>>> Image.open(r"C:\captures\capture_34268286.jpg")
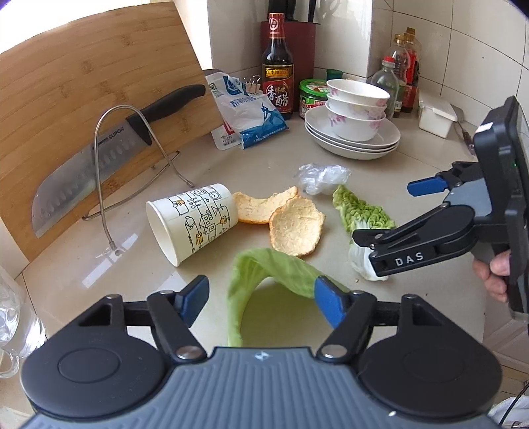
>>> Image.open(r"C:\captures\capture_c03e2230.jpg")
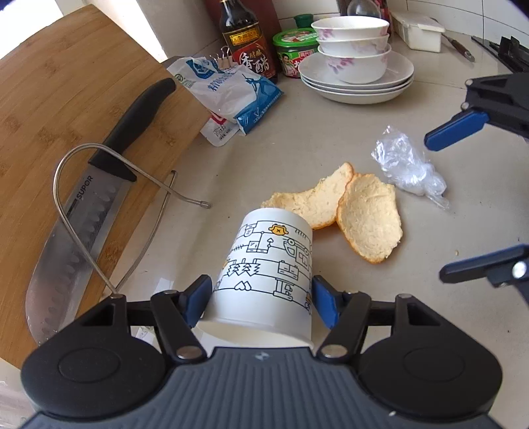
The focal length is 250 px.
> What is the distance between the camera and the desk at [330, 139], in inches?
Depth: 11.1 inches.
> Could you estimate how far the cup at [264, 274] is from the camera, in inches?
That's 5.0 inches.
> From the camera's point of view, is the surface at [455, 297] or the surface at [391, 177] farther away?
The surface at [391, 177], I'd say.
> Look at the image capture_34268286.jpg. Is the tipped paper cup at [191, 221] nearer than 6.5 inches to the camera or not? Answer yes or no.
No
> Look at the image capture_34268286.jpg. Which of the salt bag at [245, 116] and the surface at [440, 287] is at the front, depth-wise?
I'd say the surface at [440, 287].
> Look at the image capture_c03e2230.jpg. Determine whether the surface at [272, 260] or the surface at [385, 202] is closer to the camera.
The surface at [272, 260], by the look of it.
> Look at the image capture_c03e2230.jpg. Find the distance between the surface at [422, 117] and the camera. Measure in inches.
The surface at [422, 117] sits about 10.3 inches away.
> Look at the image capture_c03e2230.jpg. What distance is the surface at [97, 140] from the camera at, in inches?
Maybe 7.4 inches.
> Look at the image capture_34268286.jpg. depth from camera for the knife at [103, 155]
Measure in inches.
It's 9.5 inches away.
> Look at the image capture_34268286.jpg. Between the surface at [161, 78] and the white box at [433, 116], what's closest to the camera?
That's the surface at [161, 78].
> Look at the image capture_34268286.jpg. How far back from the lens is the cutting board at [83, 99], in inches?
8.3 inches from the camera.
